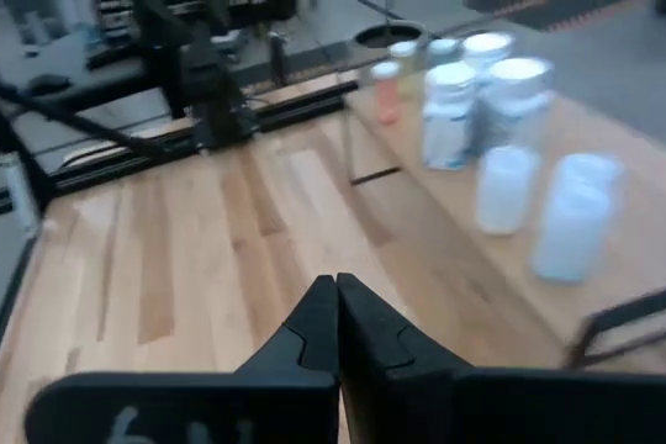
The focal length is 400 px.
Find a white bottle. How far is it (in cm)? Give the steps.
Position in the image: (452, 78)
Endpoints: (444, 169), (452, 63)
Span in the image = sqrt((452 - 444)^2 + (169 - 63)^2) = 106 px
Actual span: about 9.1 cm
Depth = focal length * actual span / span in the image = 400 * 9.1 / 106 = 34.3 cm
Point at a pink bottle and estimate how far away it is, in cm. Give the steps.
Position in the image: (385, 69)
Endpoints: (385, 62), (385, 123)
Span in the image = 123 - 62 = 61 px
Actual span: about 6.5 cm
Depth = focal length * actual span / span in the image = 400 * 6.5 / 61 = 42.6 cm
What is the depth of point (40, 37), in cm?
341.4
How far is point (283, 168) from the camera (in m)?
0.69
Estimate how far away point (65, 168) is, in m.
0.82
